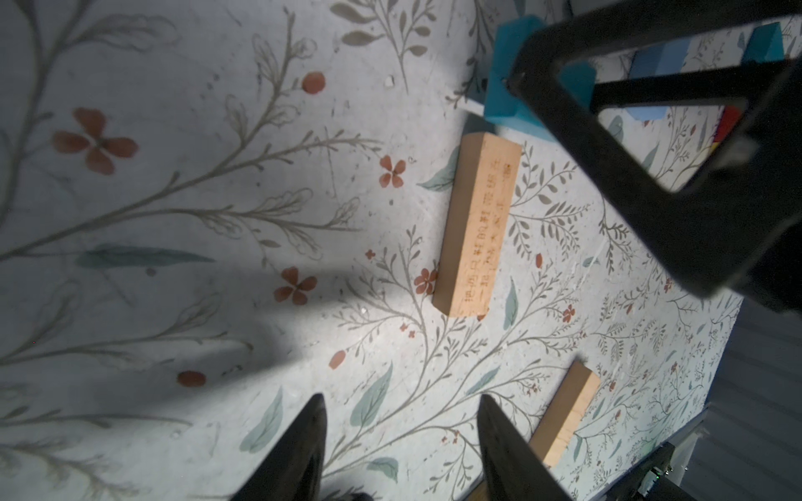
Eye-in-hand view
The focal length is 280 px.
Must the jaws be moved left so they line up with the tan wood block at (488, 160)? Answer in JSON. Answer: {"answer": false}
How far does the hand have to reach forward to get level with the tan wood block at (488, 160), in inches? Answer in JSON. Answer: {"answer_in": 2.2}
